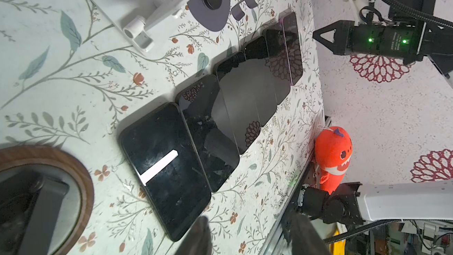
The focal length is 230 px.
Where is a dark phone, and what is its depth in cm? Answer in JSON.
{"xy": [155, 142], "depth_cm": 24.6}
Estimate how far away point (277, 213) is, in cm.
50.2
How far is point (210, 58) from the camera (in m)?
0.324
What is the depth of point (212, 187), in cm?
32.3
